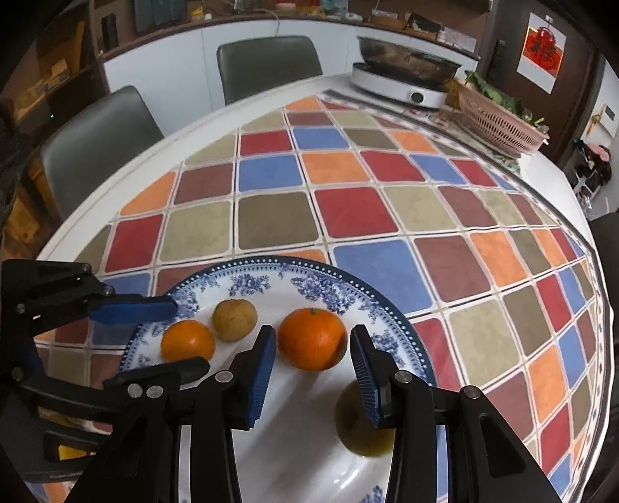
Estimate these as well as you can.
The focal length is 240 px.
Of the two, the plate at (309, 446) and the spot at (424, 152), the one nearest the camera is the plate at (309, 446).
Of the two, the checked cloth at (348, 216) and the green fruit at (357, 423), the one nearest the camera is the green fruit.
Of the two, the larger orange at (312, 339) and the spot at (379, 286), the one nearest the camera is the larger orange at (312, 339).
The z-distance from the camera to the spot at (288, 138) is 30.7 cm.
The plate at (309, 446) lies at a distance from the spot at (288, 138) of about 33.9 cm.
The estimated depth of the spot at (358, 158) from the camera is 28.1 cm.
